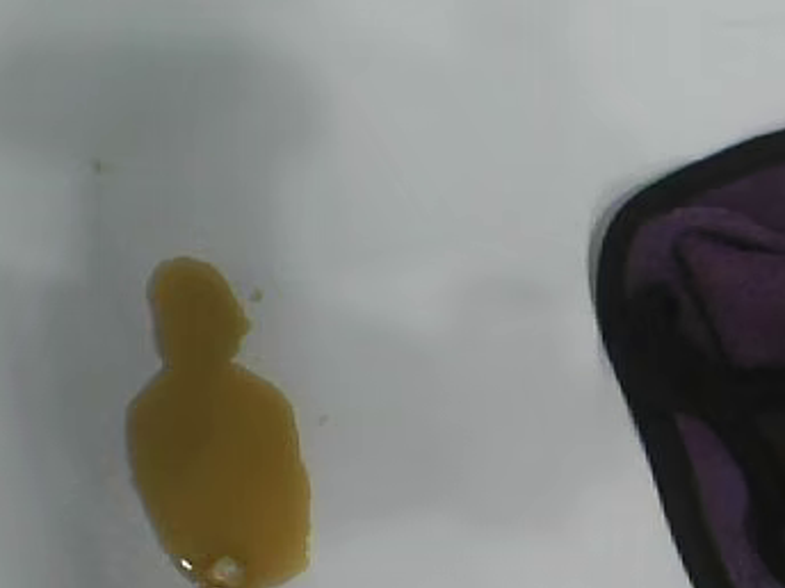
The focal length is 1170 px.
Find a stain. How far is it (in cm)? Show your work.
Pixel: (222, 482)
Edge pixels: (129, 445), (292, 411)
Apparent size = sqrt((292 - 129)^2 + (445 - 411)^2) = 167 px
Physical size: about 4.4 cm
Distance from the camera = focal length * physical size / apparent size = 1170 * 4.4 / 167 = 30.8 cm
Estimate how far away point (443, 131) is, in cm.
29.0
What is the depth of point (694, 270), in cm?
26.1
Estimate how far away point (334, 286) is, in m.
0.29
